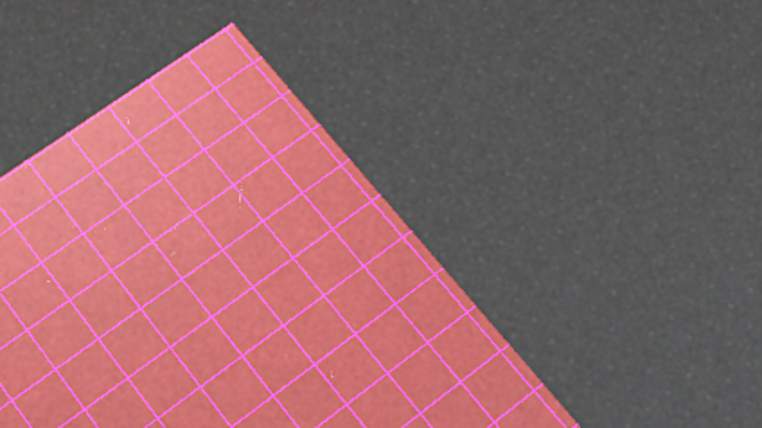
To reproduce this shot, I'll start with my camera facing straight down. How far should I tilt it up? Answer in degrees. around 22 degrees
